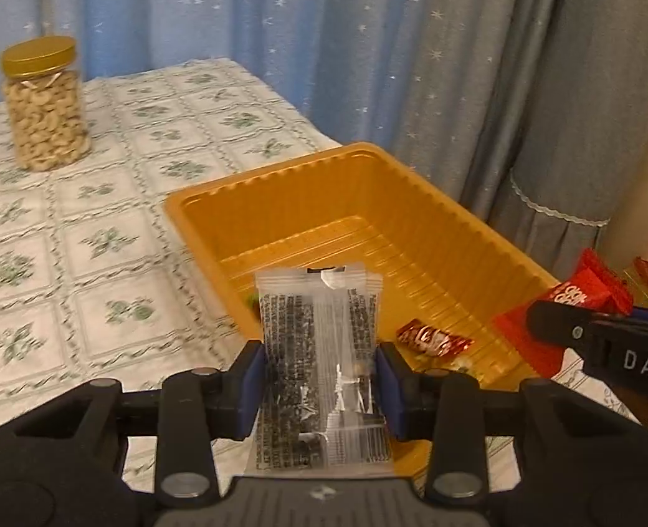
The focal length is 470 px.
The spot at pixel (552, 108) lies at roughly 43.0 inches from the camera.
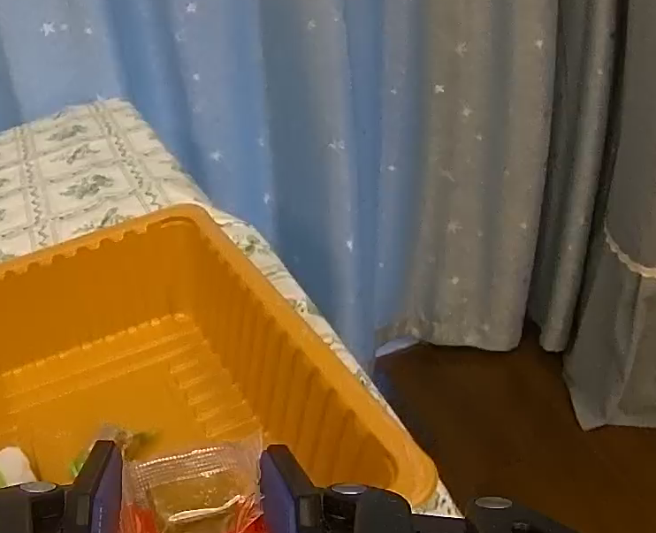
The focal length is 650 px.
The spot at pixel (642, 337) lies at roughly 46.4 inches from the camera.
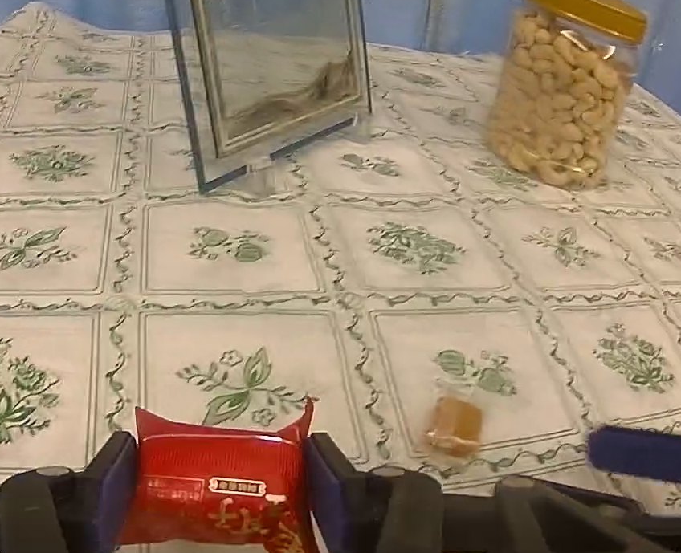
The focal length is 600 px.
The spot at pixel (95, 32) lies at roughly 19.9 inches from the camera.
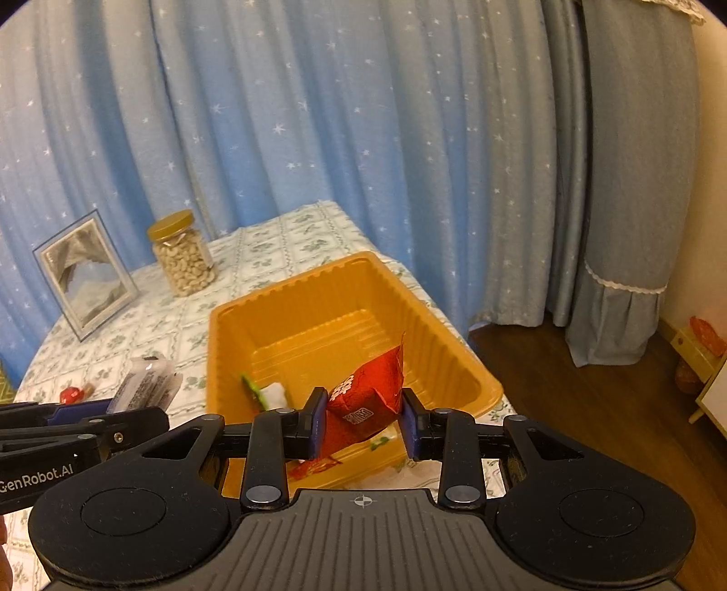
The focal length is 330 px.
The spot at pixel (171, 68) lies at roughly 21.4 inches from the camera.
